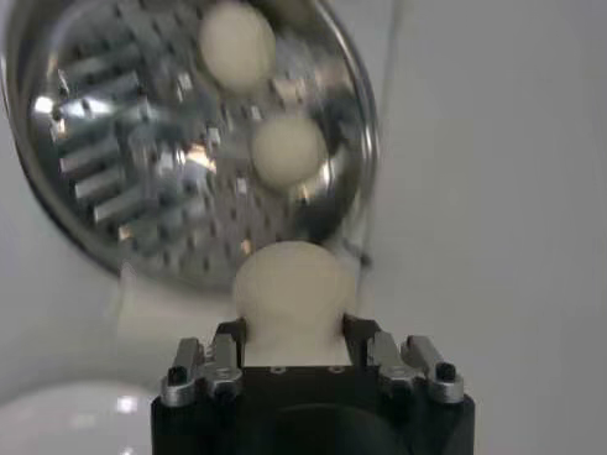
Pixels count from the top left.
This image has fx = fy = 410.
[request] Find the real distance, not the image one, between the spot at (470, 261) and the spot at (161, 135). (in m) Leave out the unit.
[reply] 0.364
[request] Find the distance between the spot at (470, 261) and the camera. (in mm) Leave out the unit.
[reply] 483
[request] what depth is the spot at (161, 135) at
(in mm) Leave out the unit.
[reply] 355
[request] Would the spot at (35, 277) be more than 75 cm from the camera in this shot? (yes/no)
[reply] No.
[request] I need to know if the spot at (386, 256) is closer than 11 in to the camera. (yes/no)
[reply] No.
